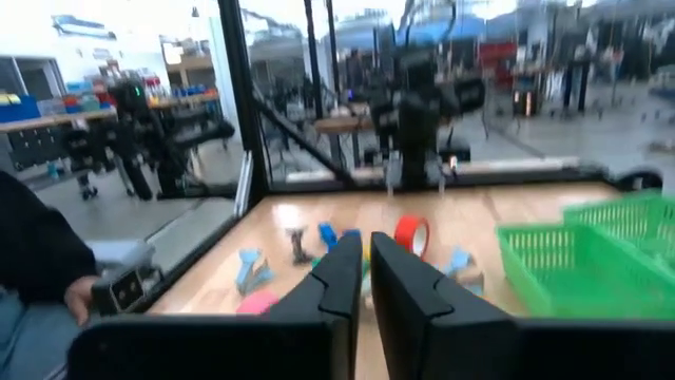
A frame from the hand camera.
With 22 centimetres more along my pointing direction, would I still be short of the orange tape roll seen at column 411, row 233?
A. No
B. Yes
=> B
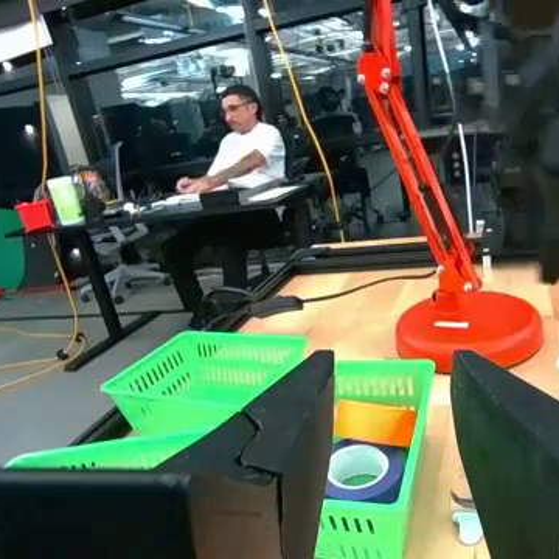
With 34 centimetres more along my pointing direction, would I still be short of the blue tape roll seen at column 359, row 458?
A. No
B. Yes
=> A
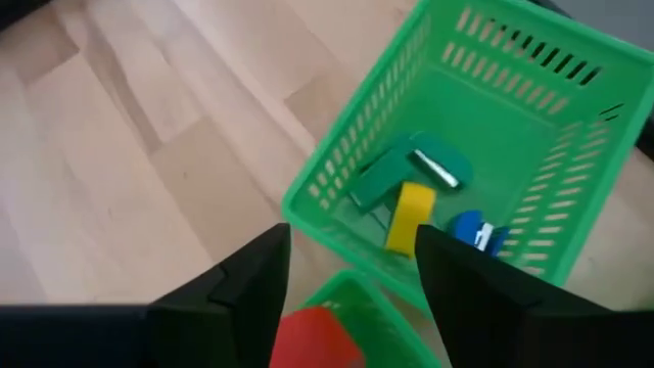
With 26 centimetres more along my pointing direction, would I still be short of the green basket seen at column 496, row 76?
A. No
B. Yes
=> A
